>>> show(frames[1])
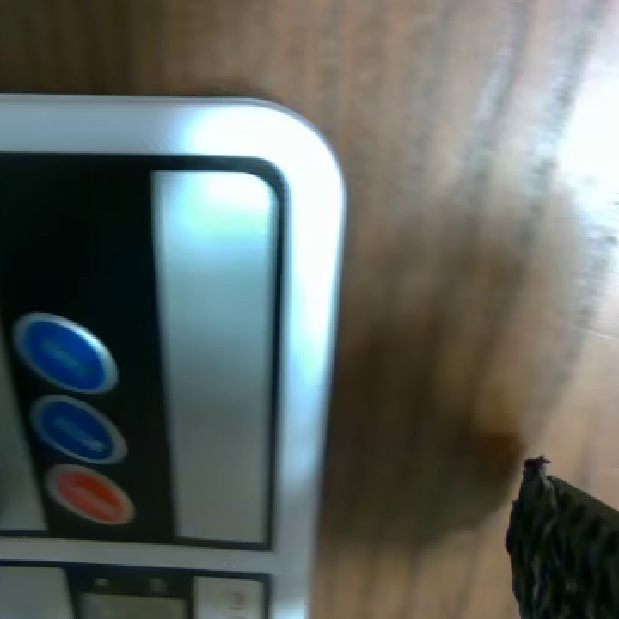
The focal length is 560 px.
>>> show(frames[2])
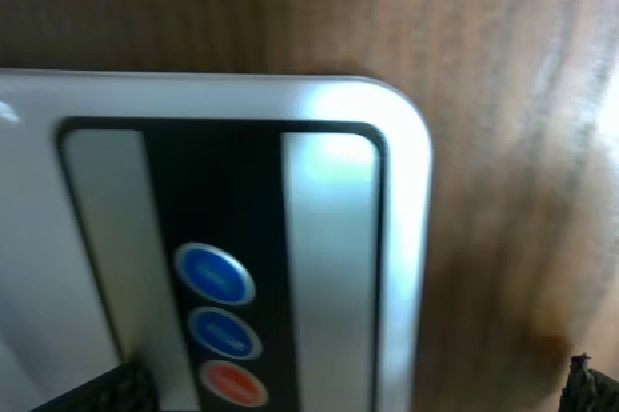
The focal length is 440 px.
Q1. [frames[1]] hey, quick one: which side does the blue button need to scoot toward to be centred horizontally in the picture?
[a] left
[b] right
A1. [b] right

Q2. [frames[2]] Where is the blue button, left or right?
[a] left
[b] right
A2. [a] left

